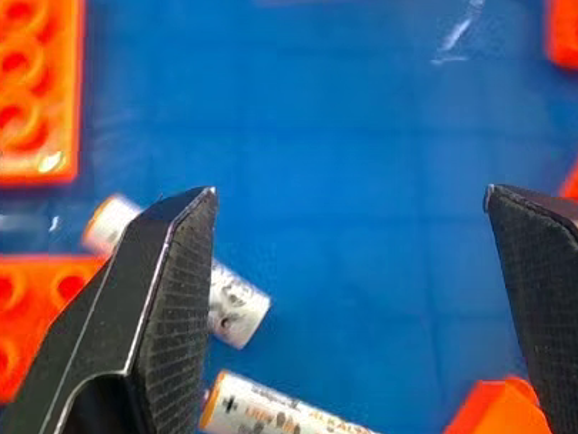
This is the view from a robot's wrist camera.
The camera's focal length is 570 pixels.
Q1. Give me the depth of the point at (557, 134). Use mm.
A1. 174 mm.

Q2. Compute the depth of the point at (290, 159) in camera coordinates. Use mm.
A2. 156 mm.

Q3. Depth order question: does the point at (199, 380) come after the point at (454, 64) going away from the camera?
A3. No.

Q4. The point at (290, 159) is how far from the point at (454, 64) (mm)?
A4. 63 mm.

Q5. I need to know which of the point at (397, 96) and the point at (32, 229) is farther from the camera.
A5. The point at (397, 96).

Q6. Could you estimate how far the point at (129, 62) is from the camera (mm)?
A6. 152 mm.

